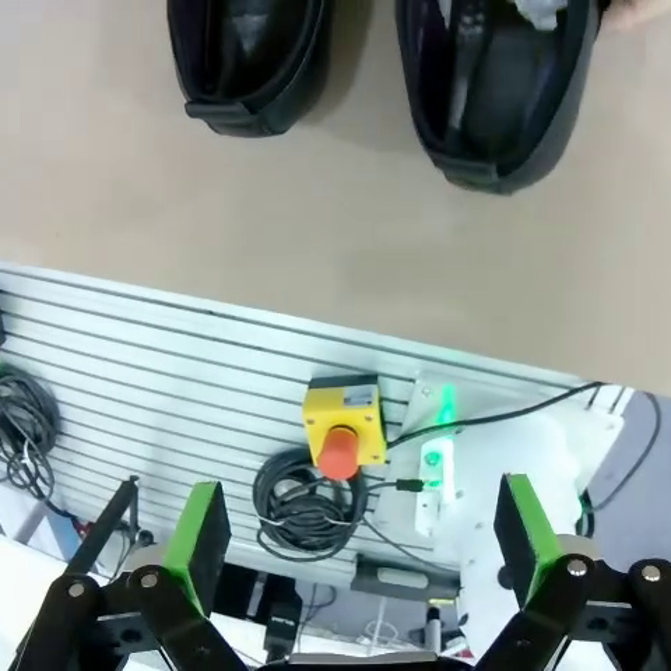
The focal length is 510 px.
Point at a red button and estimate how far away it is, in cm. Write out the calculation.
Pixel: (337, 460)
Edges: (337, 427), (337, 480)
Size in the image = 480 − 427 = 53 px
True size ≈ 5.1 cm
Depth = focal length × true size / size in the image = 510 × 5.1 / 53 = 49.1 cm
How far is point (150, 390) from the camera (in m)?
0.564
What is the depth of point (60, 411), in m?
0.602
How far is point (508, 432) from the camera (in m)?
0.484
